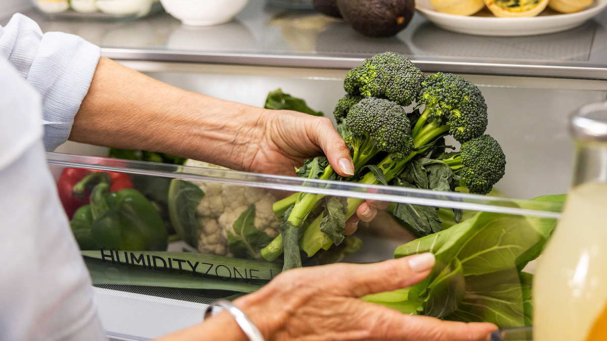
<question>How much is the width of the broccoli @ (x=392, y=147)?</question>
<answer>0.173 m</answer>
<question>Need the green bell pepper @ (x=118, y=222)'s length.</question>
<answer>0.093 m</answer>
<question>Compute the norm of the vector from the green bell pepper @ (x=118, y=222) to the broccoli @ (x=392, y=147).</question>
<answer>0.291 m</answer>
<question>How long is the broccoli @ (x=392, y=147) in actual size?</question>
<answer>0.282 m</answer>
